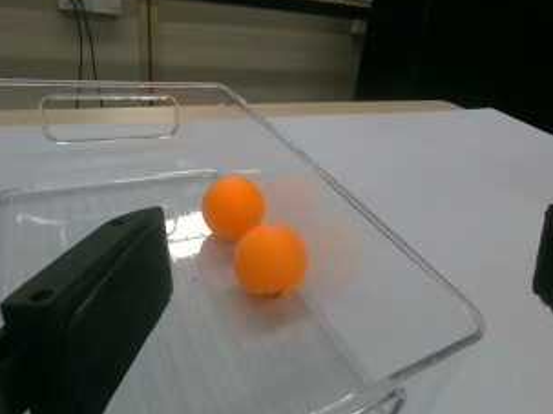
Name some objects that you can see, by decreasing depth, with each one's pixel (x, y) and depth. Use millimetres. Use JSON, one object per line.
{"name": "orange ball", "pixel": [232, 205], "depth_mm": 237}
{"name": "orange ball", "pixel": [269, 259], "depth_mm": 205}

